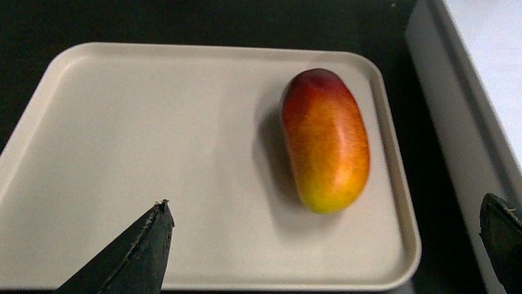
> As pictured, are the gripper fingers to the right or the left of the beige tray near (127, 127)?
Right
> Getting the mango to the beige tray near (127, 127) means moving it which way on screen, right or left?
Left
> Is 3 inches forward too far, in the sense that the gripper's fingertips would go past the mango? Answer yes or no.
No
